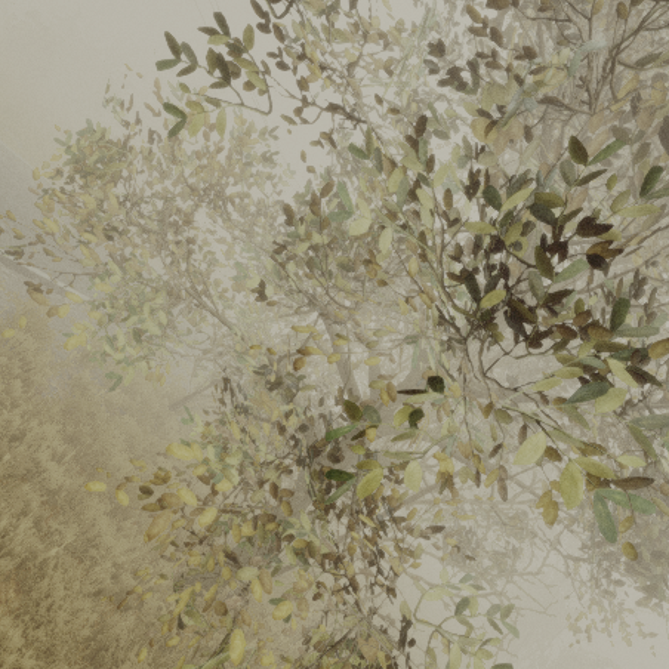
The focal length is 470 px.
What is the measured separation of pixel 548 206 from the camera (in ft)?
6.61

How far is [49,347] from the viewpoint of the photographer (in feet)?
29.7

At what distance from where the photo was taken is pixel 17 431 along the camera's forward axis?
6.19m

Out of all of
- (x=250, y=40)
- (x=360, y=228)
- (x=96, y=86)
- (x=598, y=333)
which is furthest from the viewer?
(x=96, y=86)

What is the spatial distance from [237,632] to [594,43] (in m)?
4.03

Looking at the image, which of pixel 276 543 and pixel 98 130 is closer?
pixel 276 543

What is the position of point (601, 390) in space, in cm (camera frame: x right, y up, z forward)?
(109, -22, 192)

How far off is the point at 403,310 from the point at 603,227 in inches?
40.8

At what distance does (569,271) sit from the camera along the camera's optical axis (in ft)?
6.69

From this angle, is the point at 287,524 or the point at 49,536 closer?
the point at 287,524

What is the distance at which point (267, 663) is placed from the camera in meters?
3.09

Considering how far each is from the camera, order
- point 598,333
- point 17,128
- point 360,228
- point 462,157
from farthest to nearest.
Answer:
1. point 17,128
2. point 462,157
3. point 360,228
4. point 598,333

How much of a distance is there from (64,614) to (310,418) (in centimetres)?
297

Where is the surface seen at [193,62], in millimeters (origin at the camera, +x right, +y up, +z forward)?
(-856, 1662, 2769)

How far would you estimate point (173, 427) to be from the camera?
11.0 meters

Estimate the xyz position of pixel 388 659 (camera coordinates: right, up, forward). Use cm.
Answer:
(39, -223, 352)

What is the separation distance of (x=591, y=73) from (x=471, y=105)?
0.77m

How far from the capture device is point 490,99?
3123mm

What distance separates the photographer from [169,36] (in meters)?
2.59

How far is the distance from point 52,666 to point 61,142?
566 centimetres

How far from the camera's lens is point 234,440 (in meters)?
4.19

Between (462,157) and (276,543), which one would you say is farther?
(276,543)

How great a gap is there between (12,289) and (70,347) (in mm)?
5983
